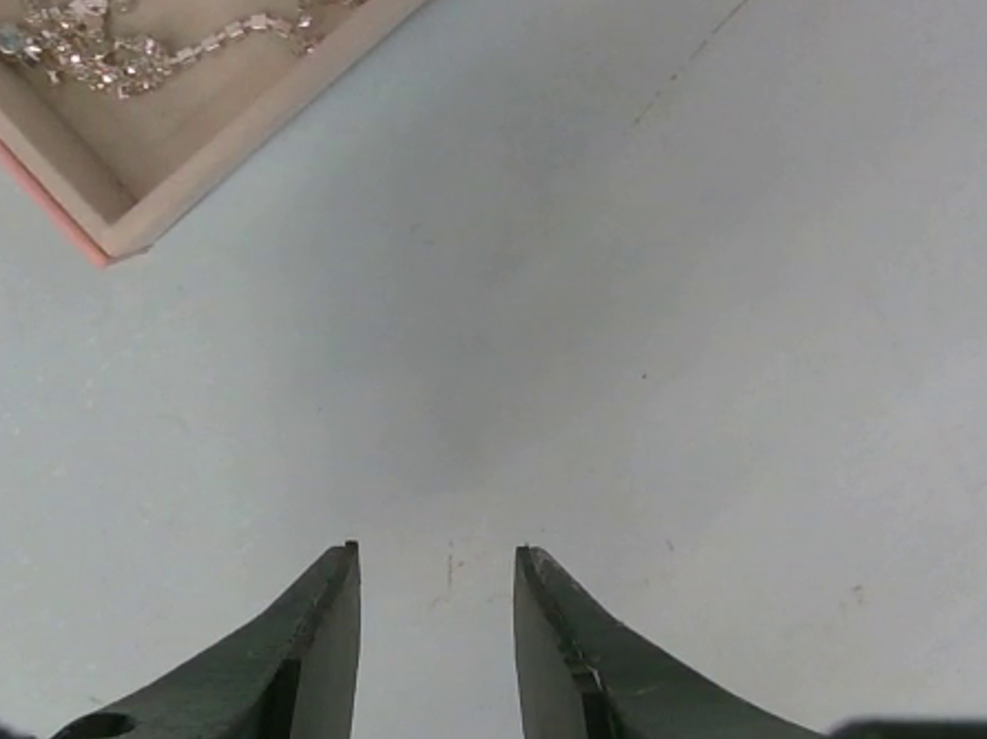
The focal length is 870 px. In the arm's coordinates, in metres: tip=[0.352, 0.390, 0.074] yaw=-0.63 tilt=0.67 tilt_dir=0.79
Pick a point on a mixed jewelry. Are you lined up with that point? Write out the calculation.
Mixed jewelry: at (69, 43)
Going straight down, the gripper lands at: (410, 485)
Error right in the picture ~ -0.064 m
Error up in the picture ~ 0.092 m
Picture right, in the arm's axes = (cos(yaw), sin(yaw)) = (cos(-0.63), sin(-0.63)) = (0.808, -0.589)
Picture up, in the arm's axes = (-sin(yaw), cos(yaw)) = (0.589, 0.808)
Move = error right * picture right + error up * picture up = -0.064 * (0.808, -0.589) + 0.092 * (0.589, 0.808) = (0.002, 0.112) m
Target = tip + move = (0.352, 0.390) + (0.002, 0.112) = (0.354, 0.502) m
Distance to move = sqrt(0.002**2 + 0.112**2) = 0.112 m
Lined up (within 0.02 m)? 0.112 >= 0.02, so no
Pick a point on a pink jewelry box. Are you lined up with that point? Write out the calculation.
Pink jewelry box: at (113, 169)
Going straight down, the gripper lands at: (410, 485)
Error right in the picture ~ -0.059 m
Error up in the picture ~ 0.069 m
Picture right, in the arm's axes = (cos(yaw), sin(yaw)) = (cos(-0.63), sin(-0.63)) = (0.808, -0.589)
Picture up, in the arm's axes = (-sin(yaw), cos(yaw)) = (0.589, 0.808)
Move = error right * picture right + error up * picture up = -0.059 * (0.808, -0.589) + 0.069 * (0.589, 0.808) = (-0.007, 0.091) m
Target = tip + move = (0.352, 0.390) + (-0.007, 0.091) = (0.345, 0.481) m
Distance to move = sqrt((-0.007)**2 + 0.091**2) = 0.091 m
Lined up (within 0.02 m)? 0.091 >= 0.02, so no
